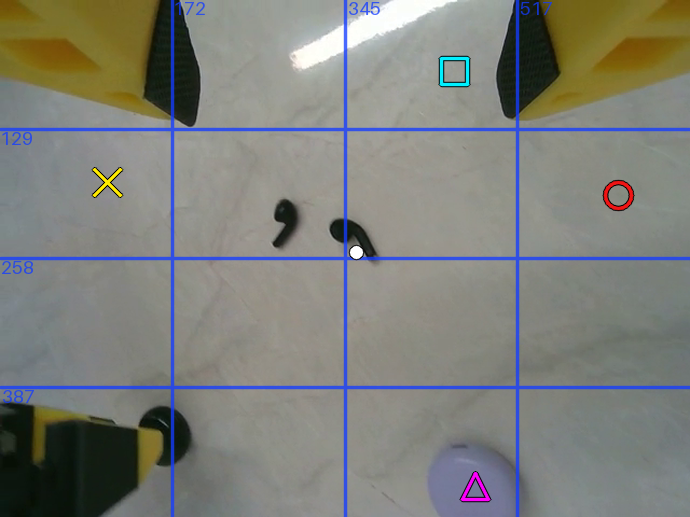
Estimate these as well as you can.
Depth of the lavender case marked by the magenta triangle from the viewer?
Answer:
~8.6 inches.
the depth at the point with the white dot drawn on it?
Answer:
~10.0 inches.
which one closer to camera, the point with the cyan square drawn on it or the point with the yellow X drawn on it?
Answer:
The point with the cyan square drawn on it.
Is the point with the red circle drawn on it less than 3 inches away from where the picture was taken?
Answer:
No.
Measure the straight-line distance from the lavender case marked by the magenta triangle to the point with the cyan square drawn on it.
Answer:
~8.4 inches.
